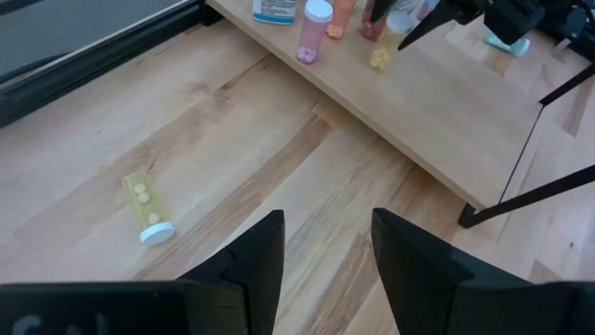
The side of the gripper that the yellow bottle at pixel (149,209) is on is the left.
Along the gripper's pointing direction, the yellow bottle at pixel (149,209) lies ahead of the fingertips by 14.5 centimeters.
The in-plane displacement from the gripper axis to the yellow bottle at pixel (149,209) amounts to 14.7 centimeters to the left and 7.0 centimeters down.
